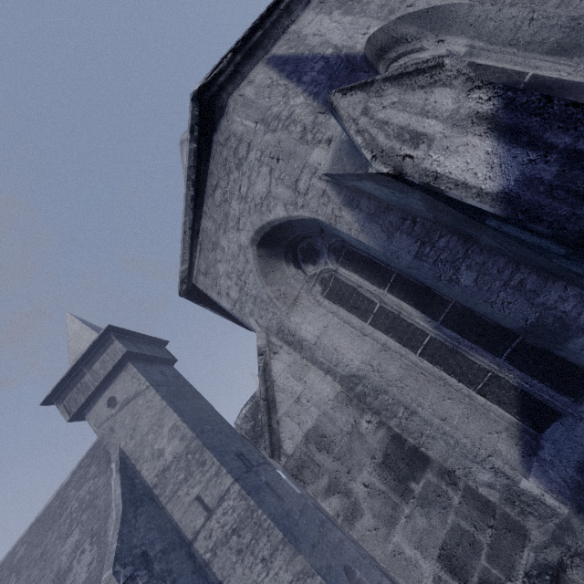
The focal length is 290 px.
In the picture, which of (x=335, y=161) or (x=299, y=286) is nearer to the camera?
(x=335, y=161)

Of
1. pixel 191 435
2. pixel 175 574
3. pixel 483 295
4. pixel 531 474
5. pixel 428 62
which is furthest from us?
pixel 191 435

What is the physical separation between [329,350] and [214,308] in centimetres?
292

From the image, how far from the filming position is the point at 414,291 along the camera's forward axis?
3223mm

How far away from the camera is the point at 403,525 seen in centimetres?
282

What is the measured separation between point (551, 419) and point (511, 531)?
1159 millimetres

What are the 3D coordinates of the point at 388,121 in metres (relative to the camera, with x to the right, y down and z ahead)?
(0.52, -0.93, 1.59)

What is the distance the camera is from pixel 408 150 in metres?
1.55

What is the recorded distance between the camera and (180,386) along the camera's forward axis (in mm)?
14562

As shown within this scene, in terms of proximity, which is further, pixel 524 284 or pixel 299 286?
pixel 299 286

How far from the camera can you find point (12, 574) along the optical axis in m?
12.1

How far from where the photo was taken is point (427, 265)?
2602 mm

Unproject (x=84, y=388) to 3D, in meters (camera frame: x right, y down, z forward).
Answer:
(-9.22, 4.28, 12.97)

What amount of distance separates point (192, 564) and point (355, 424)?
10.5 meters

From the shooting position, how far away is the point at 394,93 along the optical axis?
5.14ft

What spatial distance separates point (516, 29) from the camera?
9.50ft

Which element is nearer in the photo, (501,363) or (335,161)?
(335,161)

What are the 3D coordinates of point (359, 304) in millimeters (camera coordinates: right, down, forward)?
(839, 154, 3654)

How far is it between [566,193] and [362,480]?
301 cm

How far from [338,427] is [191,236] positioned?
10.8ft

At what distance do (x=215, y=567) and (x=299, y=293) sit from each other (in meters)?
11.3

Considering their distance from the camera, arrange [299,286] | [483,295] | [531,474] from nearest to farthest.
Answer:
[483,295] → [531,474] → [299,286]

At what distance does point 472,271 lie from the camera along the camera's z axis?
241 cm
